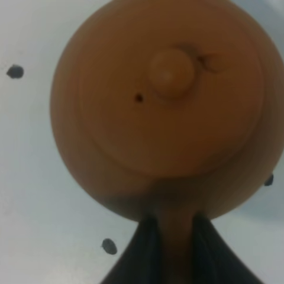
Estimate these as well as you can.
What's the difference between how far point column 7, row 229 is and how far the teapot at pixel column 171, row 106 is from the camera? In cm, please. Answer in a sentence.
The distance from the camera to point column 7, row 229 exceeds that to the teapot at pixel column 171, row 106 by 7.4 cm.
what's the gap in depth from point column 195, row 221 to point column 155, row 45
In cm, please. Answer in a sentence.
The difference in camera distance, point column 155, row 45 minus point column 195, row 221, is 2.3 cm.
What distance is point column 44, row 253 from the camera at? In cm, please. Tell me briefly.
The depth at point column 44, row 253 is 20.1 cm.
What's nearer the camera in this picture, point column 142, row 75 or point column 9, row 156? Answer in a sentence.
Depth-wise, of point column 142, row 75 and point column 9, row 156, the nearer is point column 142, row 75.
